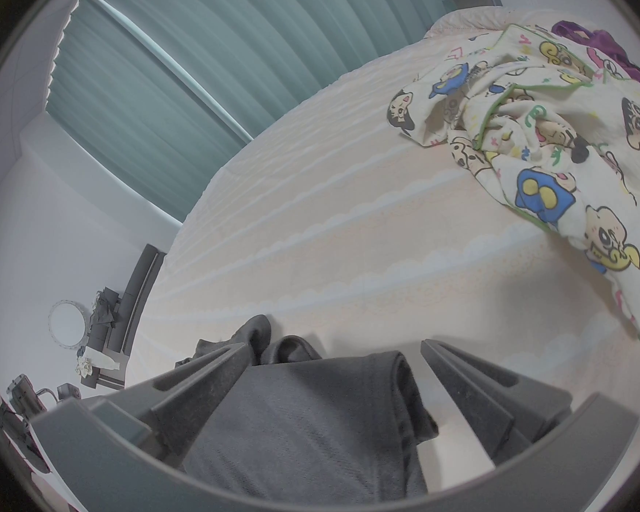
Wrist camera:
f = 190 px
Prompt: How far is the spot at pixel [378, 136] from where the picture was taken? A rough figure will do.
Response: Somewhere near 23 centimetres.

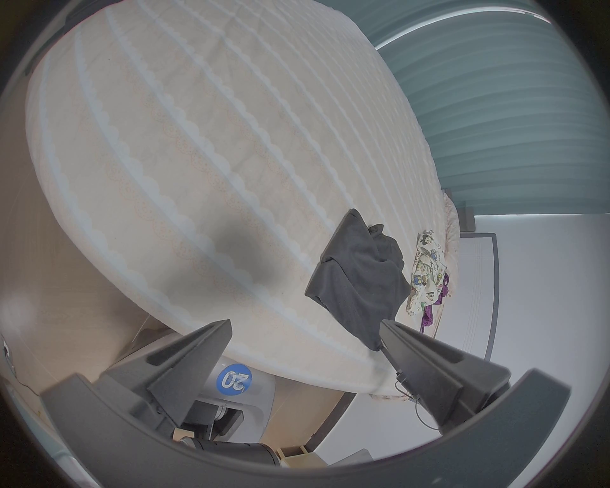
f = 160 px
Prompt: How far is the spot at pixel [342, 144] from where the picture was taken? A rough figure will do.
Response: Somewhere near 30 centimetres.

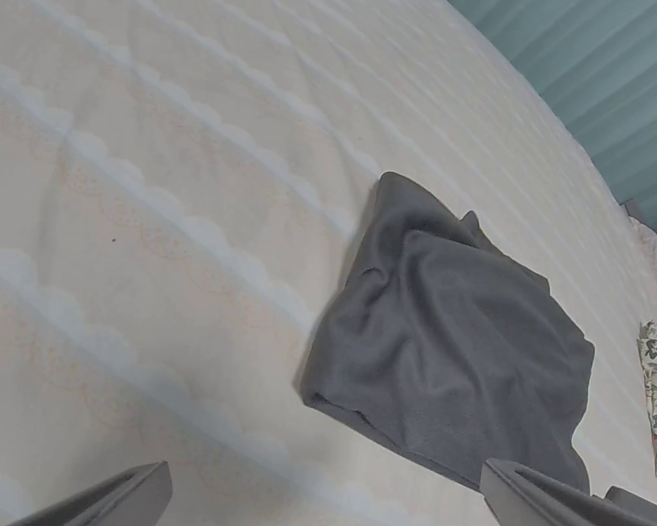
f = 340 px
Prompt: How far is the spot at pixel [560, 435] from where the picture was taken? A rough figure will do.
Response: Somewhere near 24 centimetres.

